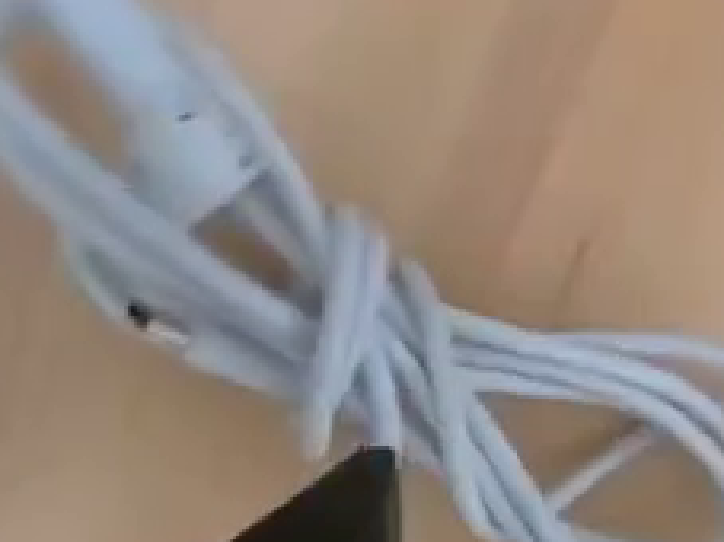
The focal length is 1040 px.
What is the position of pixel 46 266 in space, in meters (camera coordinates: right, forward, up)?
(-0.048, 0.170, 0.001)

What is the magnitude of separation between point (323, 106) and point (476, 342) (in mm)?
47

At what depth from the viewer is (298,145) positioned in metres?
0.175

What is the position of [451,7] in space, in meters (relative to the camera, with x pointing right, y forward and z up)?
(0.016, 0.177, 0.045)

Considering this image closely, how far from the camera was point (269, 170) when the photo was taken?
0.137 m

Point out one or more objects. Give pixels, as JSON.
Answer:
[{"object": "white cable", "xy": [390, 352]}]

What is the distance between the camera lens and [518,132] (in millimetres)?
182

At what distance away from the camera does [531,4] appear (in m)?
0.179

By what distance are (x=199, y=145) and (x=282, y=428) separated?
0.209ft

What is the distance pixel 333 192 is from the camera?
0.580 feet

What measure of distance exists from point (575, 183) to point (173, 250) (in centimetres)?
8.3

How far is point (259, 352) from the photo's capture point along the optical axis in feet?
0.464

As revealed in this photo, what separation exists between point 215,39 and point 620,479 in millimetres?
105

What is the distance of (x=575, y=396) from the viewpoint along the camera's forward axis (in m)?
0.167

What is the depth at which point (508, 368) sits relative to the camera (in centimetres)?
16.3
